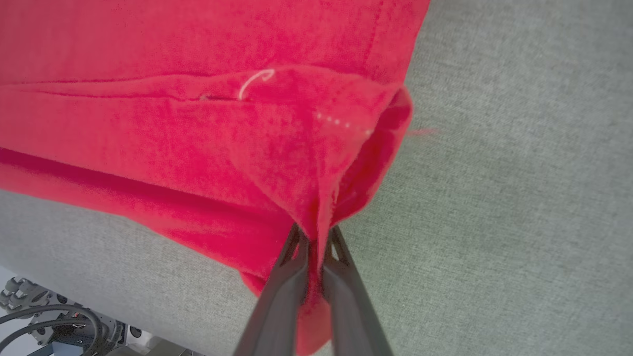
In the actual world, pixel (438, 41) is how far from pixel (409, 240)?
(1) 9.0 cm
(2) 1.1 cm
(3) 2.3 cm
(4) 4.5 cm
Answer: 1
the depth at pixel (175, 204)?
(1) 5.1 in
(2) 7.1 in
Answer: 1
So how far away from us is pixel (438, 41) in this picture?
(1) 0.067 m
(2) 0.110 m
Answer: 2
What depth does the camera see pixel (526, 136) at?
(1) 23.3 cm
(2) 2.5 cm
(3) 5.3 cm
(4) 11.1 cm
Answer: 4
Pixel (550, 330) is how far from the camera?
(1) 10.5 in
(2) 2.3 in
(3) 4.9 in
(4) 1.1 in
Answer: 3
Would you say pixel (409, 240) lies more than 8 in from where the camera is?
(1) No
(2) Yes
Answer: 1
